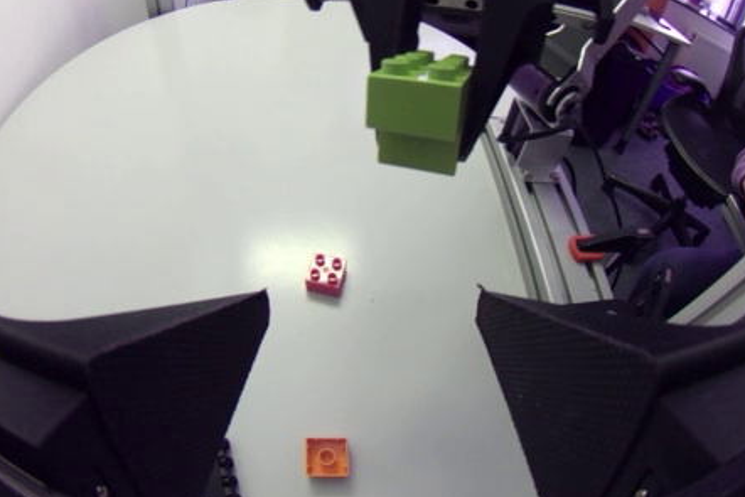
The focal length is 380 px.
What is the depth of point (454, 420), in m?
0.27
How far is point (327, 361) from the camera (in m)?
0.30
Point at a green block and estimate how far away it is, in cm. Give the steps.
Position in the image: (415, 96)
Endpoints: (368, 86), (463, 100)
Apparent span = sqrt((463 - 368)^2 + (100 - 86)^2) = 96 px
True span: about 3.1 cm
Distance from the camera = focal length * true span / apparent span = 380 * 3.1 / 96 = 12.3 cm
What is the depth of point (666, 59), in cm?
125.6
